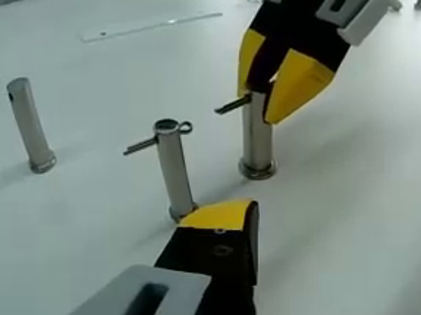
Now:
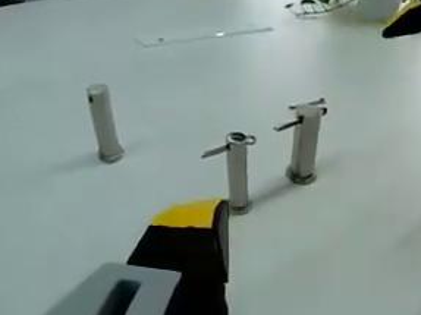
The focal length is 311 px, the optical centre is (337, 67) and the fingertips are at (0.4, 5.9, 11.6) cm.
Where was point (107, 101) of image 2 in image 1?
[30, 98]
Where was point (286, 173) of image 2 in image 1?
[239, 167]
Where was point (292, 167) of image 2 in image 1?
[245, 159]
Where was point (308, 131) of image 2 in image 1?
[259, 113]
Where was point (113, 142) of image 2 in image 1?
[42, 147]
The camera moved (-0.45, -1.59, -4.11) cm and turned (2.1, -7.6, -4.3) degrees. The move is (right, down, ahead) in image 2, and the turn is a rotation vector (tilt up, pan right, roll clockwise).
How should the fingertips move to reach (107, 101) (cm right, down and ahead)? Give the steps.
Same point in image 1: (30, 98)
Lens distortion: too large to triangulate
Depth by eye ≈ 19.5 cm
Right of the camera ≈ -18.2 cm
Down from the camera ≈ 2.7 cm
From the fingertips = (right, down, depth) - fingertips = (-18.2, 2.7, 19.5) - (0.4, 5.9, 11.6) = (-18.6, -3.2, 7.9) cm
Between the fingers? no
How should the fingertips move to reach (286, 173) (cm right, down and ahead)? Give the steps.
Same point in image 1: (239, 167)
Lens distortion: too large to triangulate
Depth by eye ≈ 25.0 cm
Right of the camera ≈ -4.3 cm
Down from the camera ≈ 9.0 cm
From the fingertips = (right, down, depth) - fingertips = (-4.3, 9.0, 25.0) - (0.4, 5.9, 11.6) = (-4.7, 3.1, 13.4) cm
Between the fingers? no
